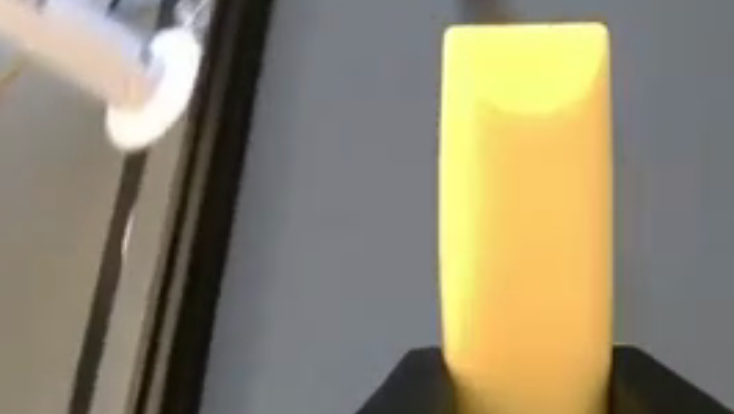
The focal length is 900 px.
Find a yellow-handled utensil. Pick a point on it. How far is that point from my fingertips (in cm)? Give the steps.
Where the fingertips would meet: at (522, 386), depth ≈ 11.0 cm
Yellow-handled utensil: at (531, 197), depth ≈ 9.7 cm
Ahead = object depth − fingertip depth = 9.7 − 11.0 = -1.3 cm
Right of the fingertips ≈ 0.0 cm
Down from the fingertips ≈ -2.3 cm
Distance = √(ahead² + right² + down²) = √((-1.3)² + 0.0² + (-2.3)²) = 2.6 cm
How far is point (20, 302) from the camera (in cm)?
204.0
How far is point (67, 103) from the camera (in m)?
2.283
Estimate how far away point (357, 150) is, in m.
0.345
